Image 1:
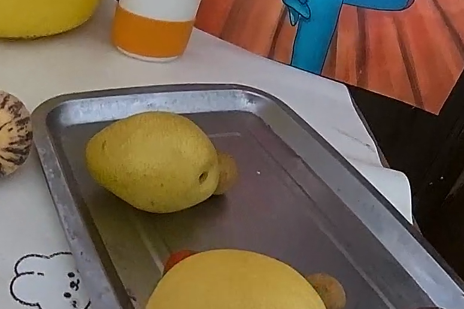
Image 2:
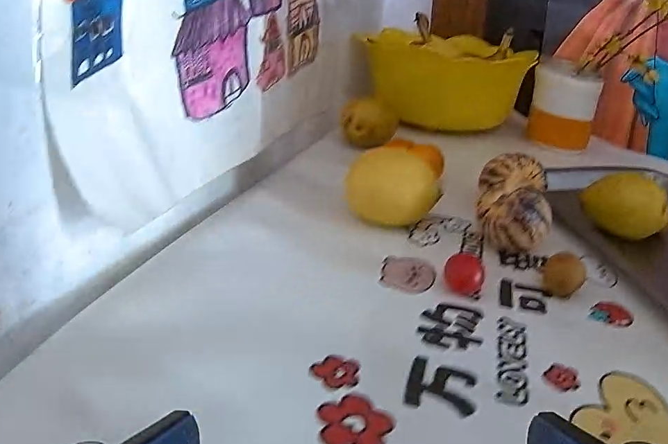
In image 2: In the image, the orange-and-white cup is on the right.
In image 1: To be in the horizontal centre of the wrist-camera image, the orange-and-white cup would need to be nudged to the right.
